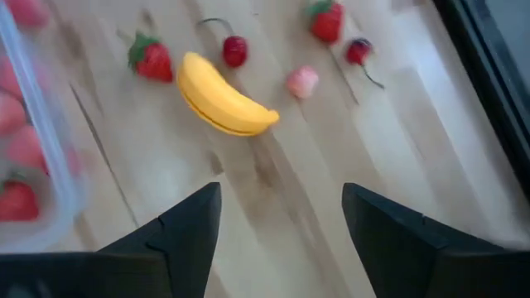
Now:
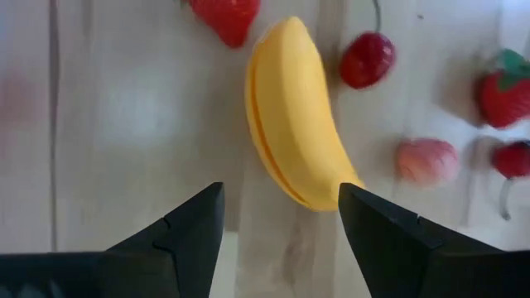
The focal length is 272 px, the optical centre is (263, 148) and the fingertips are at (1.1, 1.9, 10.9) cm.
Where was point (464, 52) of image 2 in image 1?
[292, 16]
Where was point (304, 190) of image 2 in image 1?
[244, 128]
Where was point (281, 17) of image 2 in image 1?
[184, 55]
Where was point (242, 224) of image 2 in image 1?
[223, 165]
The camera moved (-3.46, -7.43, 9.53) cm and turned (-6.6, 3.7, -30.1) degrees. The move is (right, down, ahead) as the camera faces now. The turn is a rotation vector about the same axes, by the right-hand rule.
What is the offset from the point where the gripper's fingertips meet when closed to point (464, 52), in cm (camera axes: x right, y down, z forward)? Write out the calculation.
In image 1: (292, 16)
Lens distortion: small
Corrected for the turn = (292, 16) rotated by (6.6, -3.7, 30.1) degrees = (350, 9)
Parallax in x = 350 - 464 = -114 px
Pixels from centre = 350 - 263 = 87 px
Depth = (focal length * move right - pixels from centre * move ahead) / parallax = (272 * (-3.46) - 87 * 9.53) / (-114) = (-941.12 - 829.11) / (-114) = -1770.23 / (-114) = 15.5 cm
Right of the camera: about 11.7 cm
Down from the camera: about -5.6 cm
Offset = (right, down, depth) - fingertips = (11.7, -5.6, 15.5) - (1.1, 1.9, 10.9) = (10.6, -7.5, 4.6) cm
Between the fingers? no
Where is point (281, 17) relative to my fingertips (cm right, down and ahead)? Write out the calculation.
In image 1: (184, 55)
Lens distortion: small
Corrected for the turn = (184, 55) rotated by (6.6, -3.7, 30.1) degrees = (231, -16)
Parallax in x = 231 - 281 = -50 px
Pixels from centre = 231 - 263 = -32 px
Depth = (focal length * move right - pixels from centre * move ahead) / parallax = (272 * (-3.46) - (-32) * 9.53) / (-50) = (-941.12 - (-304.96)) / (-50) = -636.16 / (-50) = 12.7 cm
Right of the camera = (x - centre x) * depth / focal length = (281 - 263) * 12.7 / 272 = 0.8 cm
Down from the camera = (y - centre y) * depth / focal length = (17 - 148) * 12.7 / 272 = -6.1 cm
Offset = (right, down, depth) - fingertips = (0.8, -6.1, 12.7) - (1.1, 1.9, 10.9) = (-0.3, -8.0, 1.8) cm
Between the fingers? no
